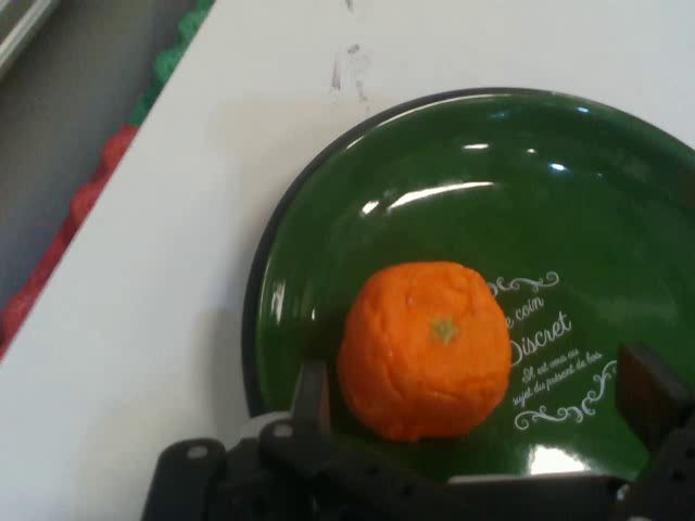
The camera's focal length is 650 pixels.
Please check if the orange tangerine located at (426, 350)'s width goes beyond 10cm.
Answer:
Nope
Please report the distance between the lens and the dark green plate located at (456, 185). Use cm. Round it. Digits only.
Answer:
29
